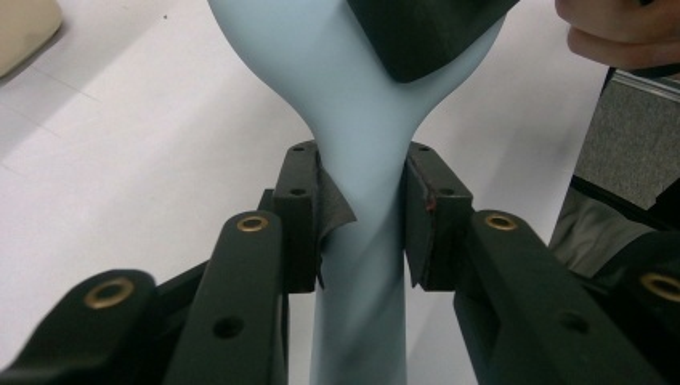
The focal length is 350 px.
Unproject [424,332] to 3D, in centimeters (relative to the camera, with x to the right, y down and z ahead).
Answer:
(3.9, 6.4, 15.9)

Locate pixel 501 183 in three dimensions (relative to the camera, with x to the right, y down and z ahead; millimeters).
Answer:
(87, -5, 189)

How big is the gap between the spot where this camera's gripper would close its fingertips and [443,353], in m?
0.100

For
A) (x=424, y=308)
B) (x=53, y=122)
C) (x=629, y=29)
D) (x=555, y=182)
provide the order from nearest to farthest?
(x=629, y=29) < (x=424, y=308) < (x=555, y=182) < (x=53, y=122)

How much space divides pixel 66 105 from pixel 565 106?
12.16 inches

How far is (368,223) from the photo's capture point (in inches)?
3.83

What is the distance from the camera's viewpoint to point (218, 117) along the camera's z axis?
211mm

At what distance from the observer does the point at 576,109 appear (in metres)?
0.207

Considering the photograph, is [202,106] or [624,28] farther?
[202,106]

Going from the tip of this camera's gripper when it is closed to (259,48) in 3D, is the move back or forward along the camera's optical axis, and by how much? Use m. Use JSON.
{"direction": "back", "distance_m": 0.020}

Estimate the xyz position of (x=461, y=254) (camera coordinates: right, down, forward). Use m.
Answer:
(0.028, 0.014, 0.081)

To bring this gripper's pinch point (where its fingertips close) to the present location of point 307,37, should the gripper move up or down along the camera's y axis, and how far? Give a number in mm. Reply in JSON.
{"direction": "up", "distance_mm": 33}

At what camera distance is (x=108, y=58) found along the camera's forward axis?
9.20 inches

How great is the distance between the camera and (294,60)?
0.283 ft

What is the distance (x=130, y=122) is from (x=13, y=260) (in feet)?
0.308

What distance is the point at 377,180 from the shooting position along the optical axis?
0.096 meters

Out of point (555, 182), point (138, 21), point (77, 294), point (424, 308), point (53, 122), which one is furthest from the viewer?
point (138, 21)

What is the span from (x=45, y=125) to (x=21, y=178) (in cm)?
3.6

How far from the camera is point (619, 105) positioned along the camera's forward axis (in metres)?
0.926

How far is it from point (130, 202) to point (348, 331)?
0.154 meters

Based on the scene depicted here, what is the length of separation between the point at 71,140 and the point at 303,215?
0.664 ft

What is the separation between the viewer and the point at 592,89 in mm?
213

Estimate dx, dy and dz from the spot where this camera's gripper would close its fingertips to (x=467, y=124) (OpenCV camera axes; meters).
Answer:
(0.070, -0.036, 0.097)

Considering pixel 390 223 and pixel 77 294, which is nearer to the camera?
pixel 77 294

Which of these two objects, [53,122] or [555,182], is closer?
[555,182]

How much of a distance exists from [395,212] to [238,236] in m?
0.045

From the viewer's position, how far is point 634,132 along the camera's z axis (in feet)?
2.921
